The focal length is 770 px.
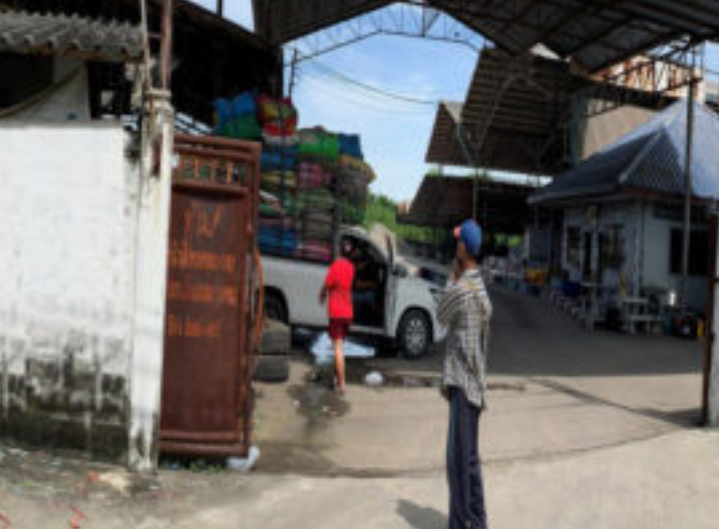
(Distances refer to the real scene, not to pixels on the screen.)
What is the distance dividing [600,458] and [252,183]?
11.9 feet

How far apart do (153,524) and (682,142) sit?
18874mm

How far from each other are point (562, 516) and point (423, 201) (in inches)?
1340

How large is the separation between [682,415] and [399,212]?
143 feet

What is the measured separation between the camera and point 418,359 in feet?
37.7

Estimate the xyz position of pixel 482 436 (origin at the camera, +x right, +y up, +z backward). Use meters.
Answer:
(1.05, -1.54, -7.40)

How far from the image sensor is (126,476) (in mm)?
4957

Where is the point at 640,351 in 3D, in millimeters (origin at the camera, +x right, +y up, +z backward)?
(4792, -1487, -14809)

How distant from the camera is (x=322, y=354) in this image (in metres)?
9.64

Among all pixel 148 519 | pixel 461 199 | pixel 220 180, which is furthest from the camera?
pixel 461 199

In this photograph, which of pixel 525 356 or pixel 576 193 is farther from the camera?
pixel 576 193

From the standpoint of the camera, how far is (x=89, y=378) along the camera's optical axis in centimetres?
495

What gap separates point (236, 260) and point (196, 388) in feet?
3.06

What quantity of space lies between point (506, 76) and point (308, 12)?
7.77m

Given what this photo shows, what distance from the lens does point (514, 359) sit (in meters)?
12.4

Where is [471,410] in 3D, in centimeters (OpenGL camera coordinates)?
(59, -81, -457)

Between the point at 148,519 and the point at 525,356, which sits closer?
the point at 148,519

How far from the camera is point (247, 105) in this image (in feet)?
37.8

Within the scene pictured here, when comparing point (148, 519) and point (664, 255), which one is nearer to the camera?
point (148, 519)

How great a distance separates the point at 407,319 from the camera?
11.5 metres

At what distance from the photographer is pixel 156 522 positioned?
14.7ft

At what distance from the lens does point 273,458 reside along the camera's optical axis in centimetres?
609

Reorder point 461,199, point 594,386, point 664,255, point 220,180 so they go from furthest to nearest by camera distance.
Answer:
point 461,199
point 664,255
point 594,386
point 220,180
